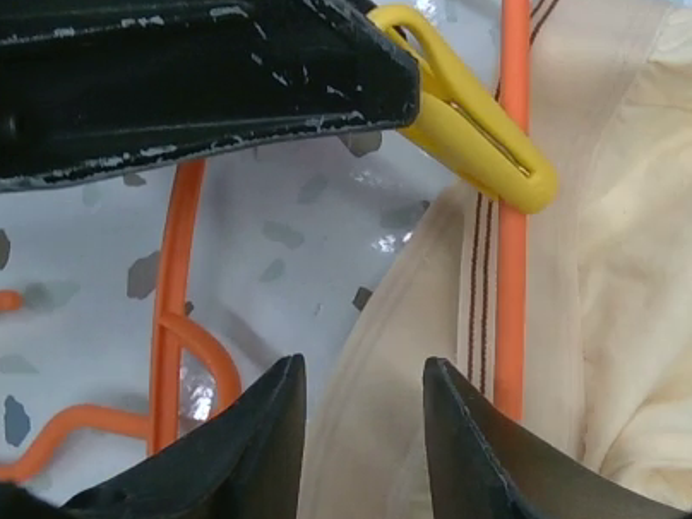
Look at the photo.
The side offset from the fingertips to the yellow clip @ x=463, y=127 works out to 21 millimetres to the right.
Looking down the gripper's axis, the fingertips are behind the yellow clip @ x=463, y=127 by 33 millimetres.
